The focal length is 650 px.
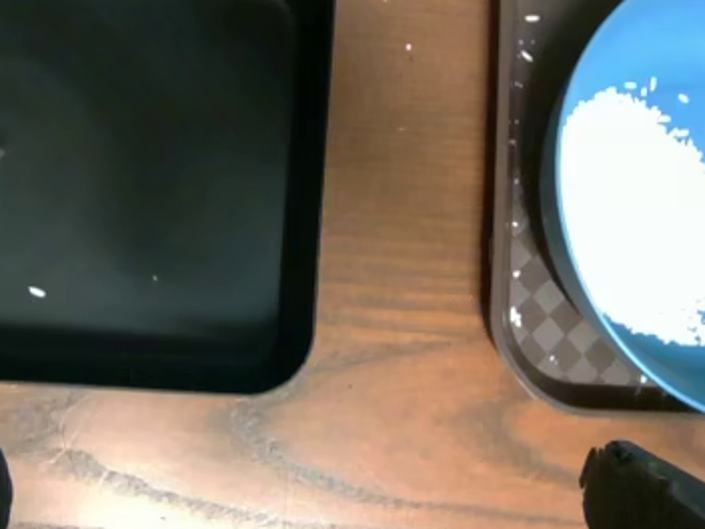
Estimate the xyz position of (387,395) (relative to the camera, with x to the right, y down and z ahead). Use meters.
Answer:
(0.015, 0.058, 0.291)

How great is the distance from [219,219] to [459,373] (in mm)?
127

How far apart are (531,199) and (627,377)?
0.10 meters

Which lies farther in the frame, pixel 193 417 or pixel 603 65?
pixel 603 65

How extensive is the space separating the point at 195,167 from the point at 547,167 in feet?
0.49

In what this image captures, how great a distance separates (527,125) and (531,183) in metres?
0.03

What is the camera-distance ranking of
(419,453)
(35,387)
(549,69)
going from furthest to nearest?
1. (549,69)
2. (419,453)
3. (35,387)

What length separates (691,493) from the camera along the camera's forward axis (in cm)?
7.9

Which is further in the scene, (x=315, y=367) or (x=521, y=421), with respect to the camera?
(x=521, y=421)

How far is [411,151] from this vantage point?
30.1 cm

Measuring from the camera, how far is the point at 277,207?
0.925 ft

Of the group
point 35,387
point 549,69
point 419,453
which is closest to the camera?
point 35,387

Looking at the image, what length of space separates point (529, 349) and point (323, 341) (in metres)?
0.10

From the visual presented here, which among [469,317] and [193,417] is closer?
[193,417]

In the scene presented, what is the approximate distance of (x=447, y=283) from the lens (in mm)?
301

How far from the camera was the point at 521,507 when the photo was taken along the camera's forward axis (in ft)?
0.99

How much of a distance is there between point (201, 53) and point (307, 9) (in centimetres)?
5.0

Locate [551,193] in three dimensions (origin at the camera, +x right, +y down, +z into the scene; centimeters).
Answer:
(8.1, -2.9, 27.5)

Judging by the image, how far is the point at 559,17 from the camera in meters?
0.32

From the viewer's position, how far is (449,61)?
308 mm

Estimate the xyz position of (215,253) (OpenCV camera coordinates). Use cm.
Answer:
(-5.9, -0.5, 27.5)

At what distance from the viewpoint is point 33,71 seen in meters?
0.26

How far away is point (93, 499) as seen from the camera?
0.851 ft
